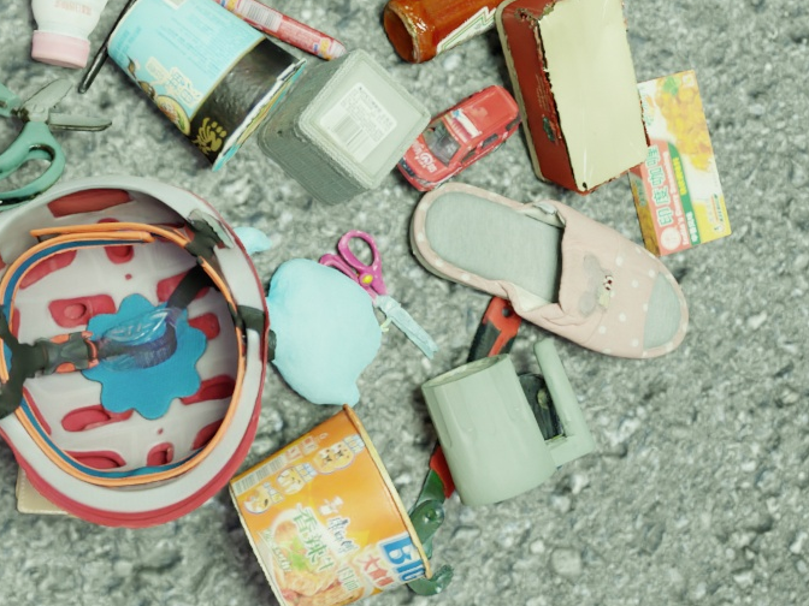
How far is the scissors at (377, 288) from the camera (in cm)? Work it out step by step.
Edge pixels: (335, 244), (436, 349)
True size across the line of sight ≈ 12.2 cm
Size in the image = sqrt((436 - 335)^2 + (349 - 244)^2) = 146 px
Focal length ≈ 1100 px
Depth = focal length * true size / size in the image = 1100 * 12.2 / 146 = 91.9 cm
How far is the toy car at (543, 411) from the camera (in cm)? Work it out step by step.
Edge pixels: (528, 372), (555, 439)
True size across the line of sight ≈ 6.3 cm
Size in the image = sqrt((555 - 528)^2 + (439 - 372)^2) = 72 px
Depth = focal length * true size / size in the image = 1100 * 6.3 / 72 = 96.2 cm
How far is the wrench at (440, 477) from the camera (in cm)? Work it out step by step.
Edge pixels: (498, 297), (417, 594)
True size across the line of sight ≈ 26.5 cm
Size in the image = sqrt((498 - 417)^2 + (594 - 297)^2) = 308 px
Depth = focal length * true size / size in the image = 1100 * 26.5 / 308 = 94.6 cm
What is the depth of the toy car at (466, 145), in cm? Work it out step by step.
Edge pixels: (402, 174), (514, 99)
True size across the line of sight ≈ 11.2 cm
Size in the image = sqrt((514 - 402)^2 + (174 - 99)^2) = 135 px
Depth = focal length * true size / size in the image = 1100 * 11.2 / 135 = 91.3 cm
